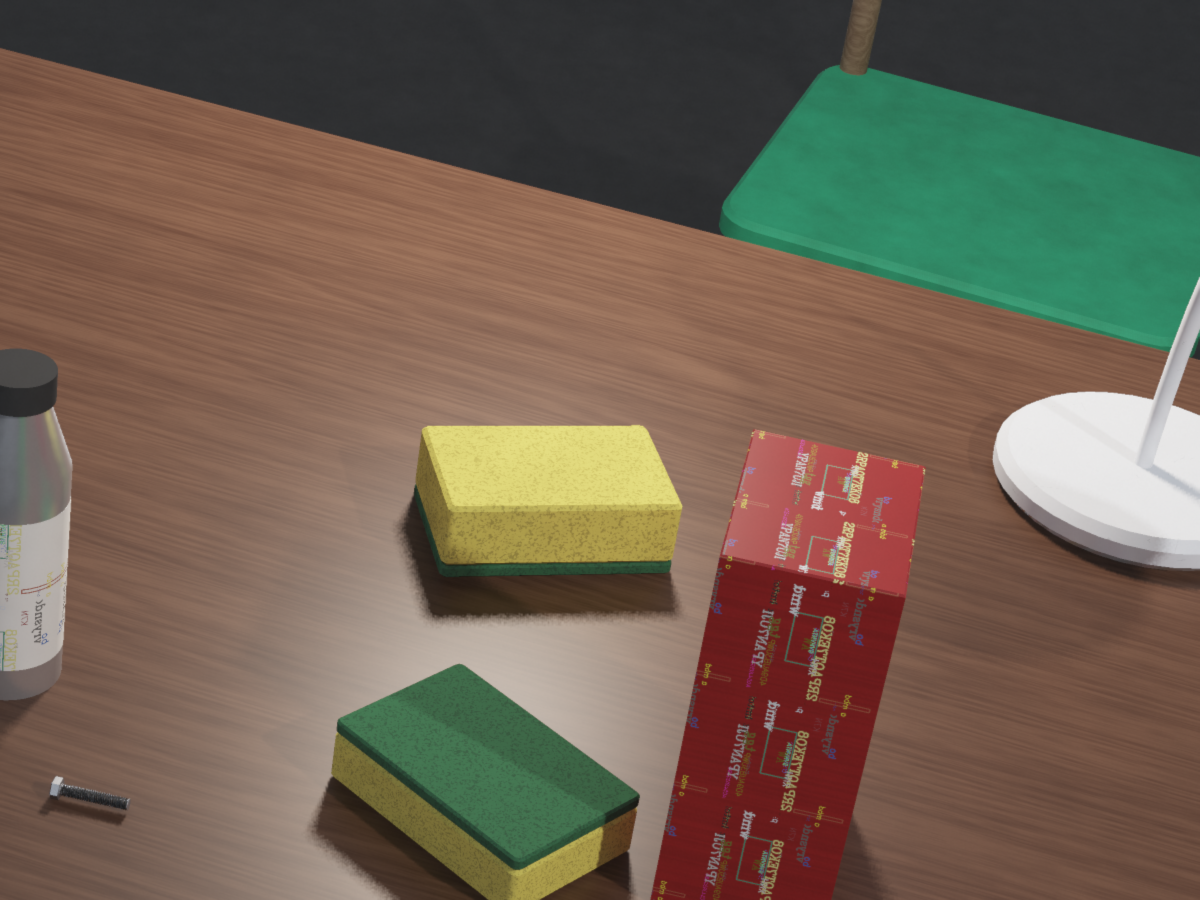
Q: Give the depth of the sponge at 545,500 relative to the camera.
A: 1.25 m.
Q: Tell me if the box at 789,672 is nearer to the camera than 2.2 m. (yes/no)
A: Yes.
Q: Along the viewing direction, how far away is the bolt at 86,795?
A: 1.08 m.
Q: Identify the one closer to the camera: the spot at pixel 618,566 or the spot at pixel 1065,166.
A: The spot at pixel 618,566.
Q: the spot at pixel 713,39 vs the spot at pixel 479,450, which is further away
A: The spot at pixel 713,39.
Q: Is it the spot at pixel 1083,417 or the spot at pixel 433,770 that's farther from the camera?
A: The spot at pixel 1083,417.
